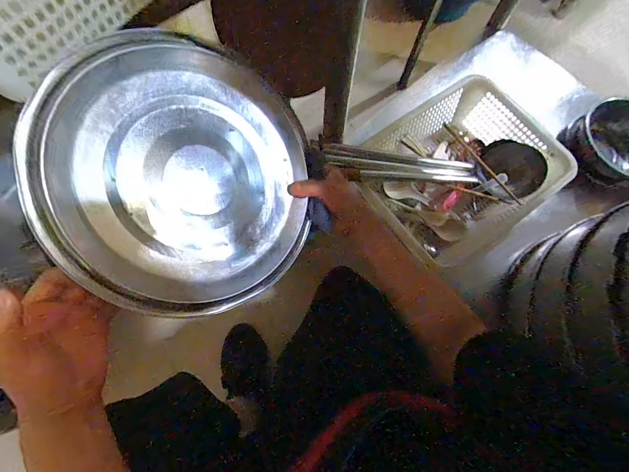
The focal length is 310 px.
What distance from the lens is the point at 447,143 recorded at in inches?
27.93

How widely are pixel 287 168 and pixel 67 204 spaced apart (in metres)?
0.227

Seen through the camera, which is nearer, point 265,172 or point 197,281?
point 197,281

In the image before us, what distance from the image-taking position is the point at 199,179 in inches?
13.64

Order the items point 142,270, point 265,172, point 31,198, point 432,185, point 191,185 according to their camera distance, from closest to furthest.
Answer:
point 31,198 → point 142,270 → point 191,185 → point 265,172 → point 432,185

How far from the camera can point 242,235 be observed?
37.1 centimetres

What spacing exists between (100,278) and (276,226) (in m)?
0.189

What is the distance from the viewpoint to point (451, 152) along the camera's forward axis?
710mm

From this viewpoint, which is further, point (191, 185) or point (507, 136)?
point (507, 136)

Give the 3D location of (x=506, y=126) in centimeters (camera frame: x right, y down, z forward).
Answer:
(40.2, -22.8, 65.1)

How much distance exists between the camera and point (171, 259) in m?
0.325

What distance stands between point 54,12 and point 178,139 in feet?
1.012

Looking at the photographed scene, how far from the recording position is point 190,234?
33.9cm

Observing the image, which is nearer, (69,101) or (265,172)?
(69,101)

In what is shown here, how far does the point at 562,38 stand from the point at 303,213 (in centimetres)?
132.5

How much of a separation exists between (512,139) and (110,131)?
2.355 ft

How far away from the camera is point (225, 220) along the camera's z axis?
1.186 feet

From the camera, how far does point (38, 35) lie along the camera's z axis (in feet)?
1.422

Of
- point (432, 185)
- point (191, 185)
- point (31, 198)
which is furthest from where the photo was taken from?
point (432, 185)

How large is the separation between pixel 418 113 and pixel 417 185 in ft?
0.483

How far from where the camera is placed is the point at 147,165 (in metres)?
0.316

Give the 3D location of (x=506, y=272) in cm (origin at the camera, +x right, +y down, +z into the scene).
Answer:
(40.8, 7.8, 66.1)

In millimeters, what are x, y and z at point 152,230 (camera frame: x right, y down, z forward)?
(-165, -6, 318)
